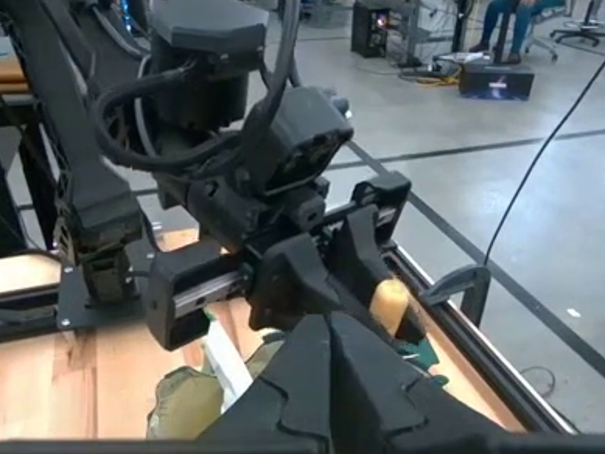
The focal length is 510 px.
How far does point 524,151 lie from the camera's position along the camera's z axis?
3335mm

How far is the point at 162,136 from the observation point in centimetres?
31.0

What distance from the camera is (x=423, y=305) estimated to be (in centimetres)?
61.7

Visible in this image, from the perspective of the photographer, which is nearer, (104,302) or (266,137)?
(266,137)

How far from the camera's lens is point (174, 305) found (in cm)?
23.3

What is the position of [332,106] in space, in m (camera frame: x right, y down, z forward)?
(0.015, -0.063, 0.270)

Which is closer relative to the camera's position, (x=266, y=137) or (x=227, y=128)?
(x=266, y=137)

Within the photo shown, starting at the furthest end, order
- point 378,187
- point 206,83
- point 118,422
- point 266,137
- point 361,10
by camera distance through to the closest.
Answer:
point 361,10
point 118,422
point 378,187
point 206,83
point 266,137

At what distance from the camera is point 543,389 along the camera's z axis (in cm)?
162.7

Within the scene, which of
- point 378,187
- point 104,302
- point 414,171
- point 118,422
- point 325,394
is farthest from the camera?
point 414,171

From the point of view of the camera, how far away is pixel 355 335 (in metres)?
0.092

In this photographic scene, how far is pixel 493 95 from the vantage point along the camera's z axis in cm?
431.4

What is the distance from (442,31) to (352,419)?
5765mm

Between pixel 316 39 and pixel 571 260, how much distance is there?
4.632 m

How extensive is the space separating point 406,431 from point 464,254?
235.0 cm

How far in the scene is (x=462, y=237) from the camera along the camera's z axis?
2428 millimetres

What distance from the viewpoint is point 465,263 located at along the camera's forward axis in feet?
7.333

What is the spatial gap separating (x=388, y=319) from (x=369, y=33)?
5.522m

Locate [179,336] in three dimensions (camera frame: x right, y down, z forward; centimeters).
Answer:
(-6.3, 5.7, 25.4)

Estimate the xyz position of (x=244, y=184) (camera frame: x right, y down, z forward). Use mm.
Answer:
(-32, -23, 276)

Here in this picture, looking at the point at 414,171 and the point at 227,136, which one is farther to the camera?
the point at 414,171

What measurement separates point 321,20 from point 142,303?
260.82 inches

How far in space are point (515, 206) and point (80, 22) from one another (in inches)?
104.16
